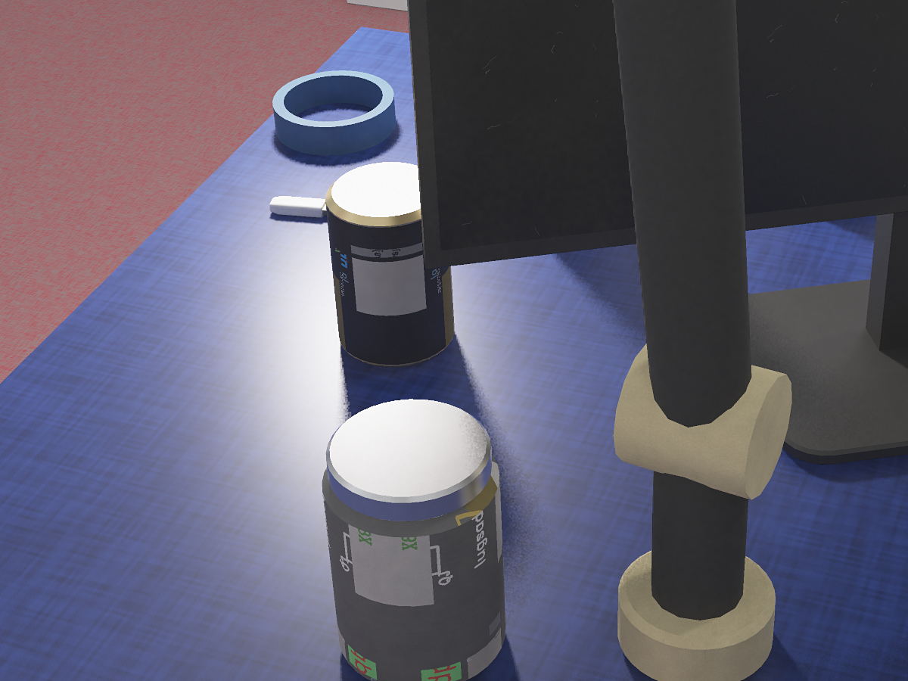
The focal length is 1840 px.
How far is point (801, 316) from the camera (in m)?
1.161
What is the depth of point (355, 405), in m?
1.122
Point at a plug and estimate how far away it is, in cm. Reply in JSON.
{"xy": [298, 206], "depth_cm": 130.5}
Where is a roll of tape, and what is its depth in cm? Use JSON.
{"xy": [334, 132], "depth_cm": 137.1}
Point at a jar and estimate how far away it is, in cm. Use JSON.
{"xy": [415, 542], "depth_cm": 86.0}
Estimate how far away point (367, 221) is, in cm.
109.2
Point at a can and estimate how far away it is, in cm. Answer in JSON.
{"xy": [385, 268], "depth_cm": 110.7}
